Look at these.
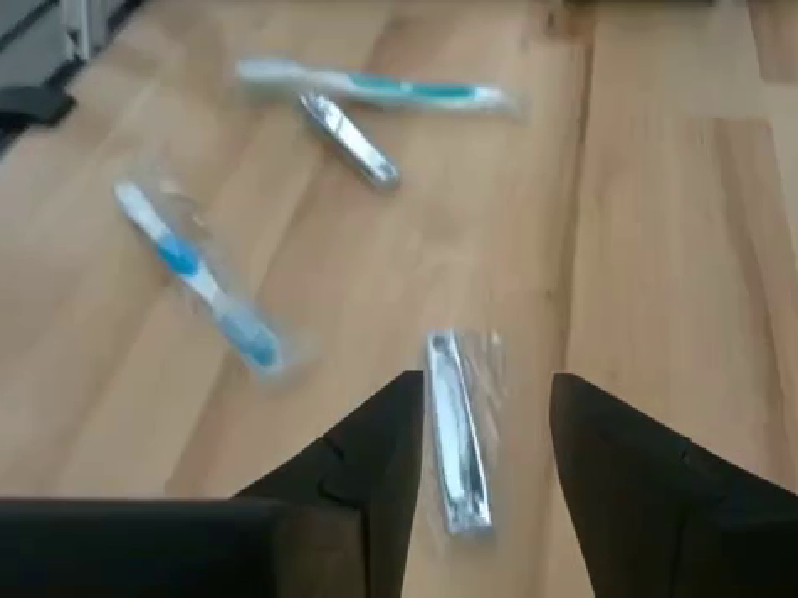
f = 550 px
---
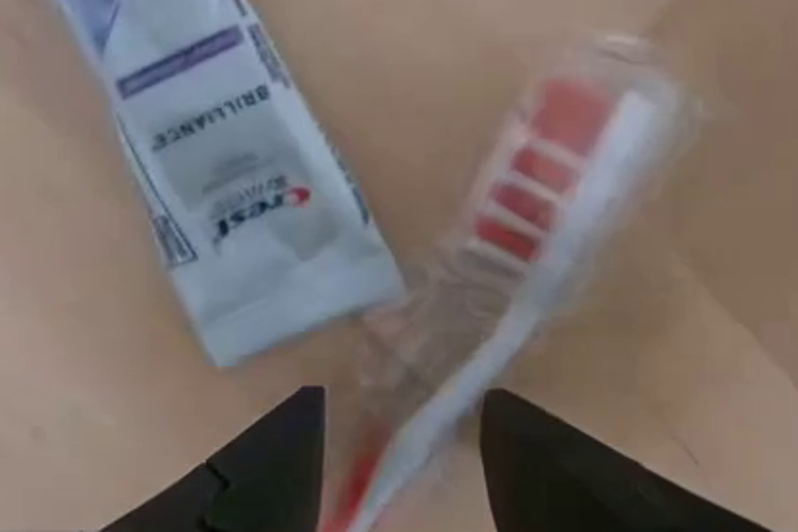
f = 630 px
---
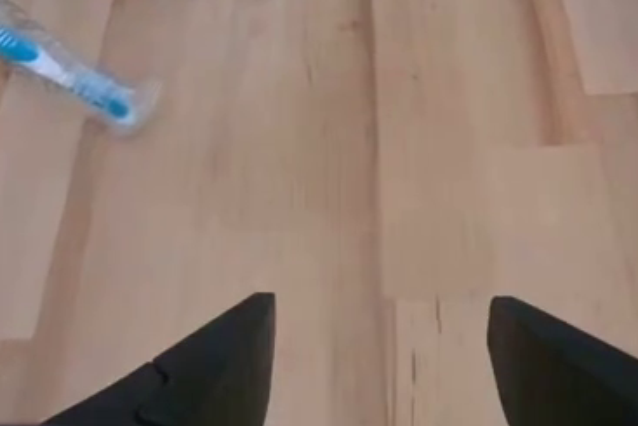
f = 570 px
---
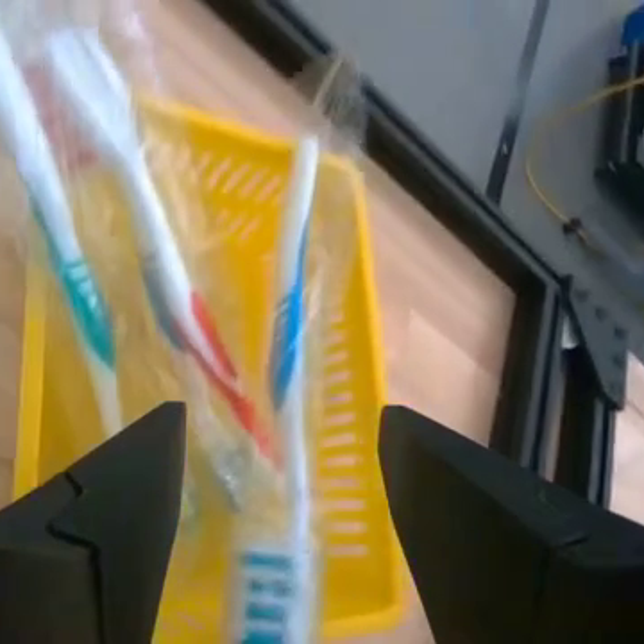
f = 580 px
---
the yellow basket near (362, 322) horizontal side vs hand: right
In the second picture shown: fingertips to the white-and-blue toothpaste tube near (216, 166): left: 3.2 centimetres / up: 4.2 centimetres / forward: 0.3 centimetres
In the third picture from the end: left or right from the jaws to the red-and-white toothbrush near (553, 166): right
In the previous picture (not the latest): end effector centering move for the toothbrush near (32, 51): left: 16.2 centimetres / up: 3.6 centimetres
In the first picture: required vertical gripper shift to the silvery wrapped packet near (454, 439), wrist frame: down: 5.8 centimetres
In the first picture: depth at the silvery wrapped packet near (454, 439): 19.3 centimetres
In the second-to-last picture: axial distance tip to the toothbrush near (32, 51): 19.1 centimetres
